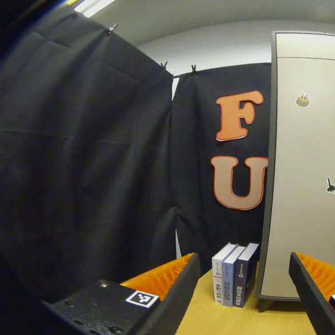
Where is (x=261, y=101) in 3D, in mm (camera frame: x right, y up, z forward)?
(536, 468, 934)

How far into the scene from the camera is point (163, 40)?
1956 millimetres

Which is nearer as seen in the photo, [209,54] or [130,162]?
[130,162]

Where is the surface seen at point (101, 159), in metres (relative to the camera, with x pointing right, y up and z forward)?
(-0.336, 0.043, 0.870)

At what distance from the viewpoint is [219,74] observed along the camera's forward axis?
3.794 feet

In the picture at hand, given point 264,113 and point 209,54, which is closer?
point 264,113

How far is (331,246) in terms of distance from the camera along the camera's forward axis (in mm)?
273

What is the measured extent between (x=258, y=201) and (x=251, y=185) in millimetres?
112

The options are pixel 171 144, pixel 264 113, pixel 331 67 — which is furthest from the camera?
pixel 171 144

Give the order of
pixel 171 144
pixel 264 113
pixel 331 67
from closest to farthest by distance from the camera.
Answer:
1. pixel 331 67
2. pixel 264 113
3. pixel 171 144

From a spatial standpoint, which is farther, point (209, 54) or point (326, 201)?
point (209, 54)

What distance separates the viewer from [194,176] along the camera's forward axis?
1.236 meters

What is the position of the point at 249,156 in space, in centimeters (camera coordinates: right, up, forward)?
(46.8, 7.4, 97.0)

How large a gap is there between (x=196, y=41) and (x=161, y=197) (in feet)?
5.981

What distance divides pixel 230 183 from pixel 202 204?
0.912 ft

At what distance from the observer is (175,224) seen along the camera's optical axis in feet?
4.109

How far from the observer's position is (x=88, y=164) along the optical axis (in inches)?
31.94

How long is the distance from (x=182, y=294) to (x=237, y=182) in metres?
1.005

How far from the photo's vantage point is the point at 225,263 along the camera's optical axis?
492 millimetres

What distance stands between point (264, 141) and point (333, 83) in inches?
25.69

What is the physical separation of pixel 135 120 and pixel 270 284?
1.075m

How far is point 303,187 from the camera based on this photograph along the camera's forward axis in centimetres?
33.6

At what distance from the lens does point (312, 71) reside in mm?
320
